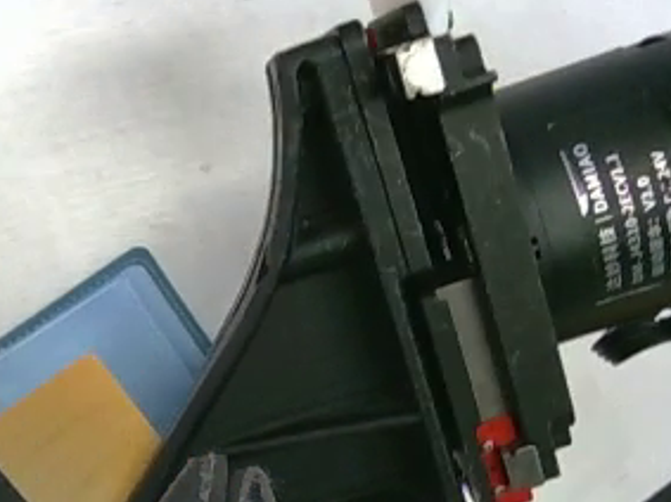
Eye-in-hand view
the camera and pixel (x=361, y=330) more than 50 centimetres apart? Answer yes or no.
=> No.
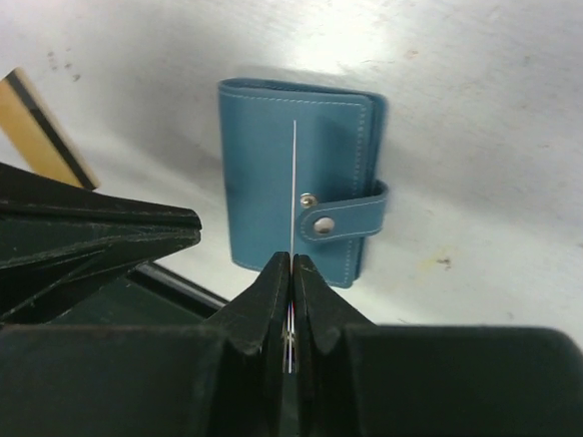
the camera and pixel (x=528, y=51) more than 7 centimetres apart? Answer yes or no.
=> Yes.
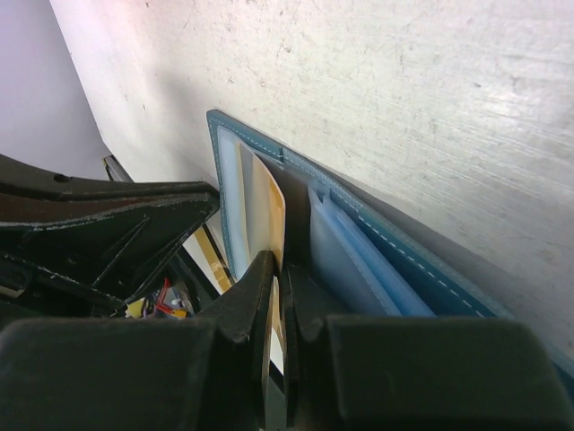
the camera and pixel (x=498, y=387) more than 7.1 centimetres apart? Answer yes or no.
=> No.
